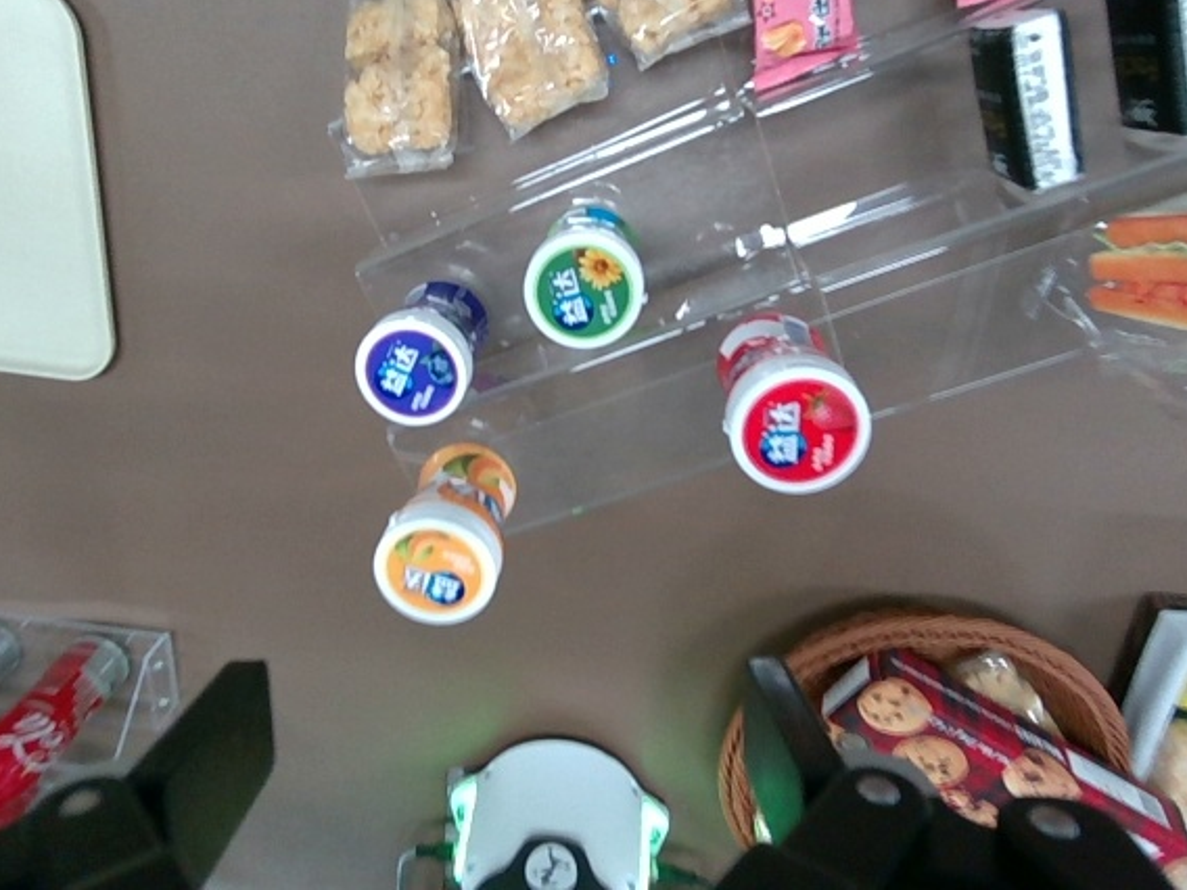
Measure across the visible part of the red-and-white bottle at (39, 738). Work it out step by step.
Physical size ≈ 5.0 cm
Opposite edges: (6, 714), (61, 755)
Size in pixels = √((61 - 6)² + (755 - 714)²) = 69 px
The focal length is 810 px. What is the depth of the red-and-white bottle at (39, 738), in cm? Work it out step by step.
Distance from the camera = focal length · physical size / size in pixels = 810 · 5.0 / 69 = 58.7 cm
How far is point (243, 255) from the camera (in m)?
0.553
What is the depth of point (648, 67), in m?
0.486
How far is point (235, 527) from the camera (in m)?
0.634
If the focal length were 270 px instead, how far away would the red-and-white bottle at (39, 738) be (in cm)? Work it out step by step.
Distance from the camera = focal length · physical size / size in pixels = 270 · 5.0 / 69 = 19.6 cm
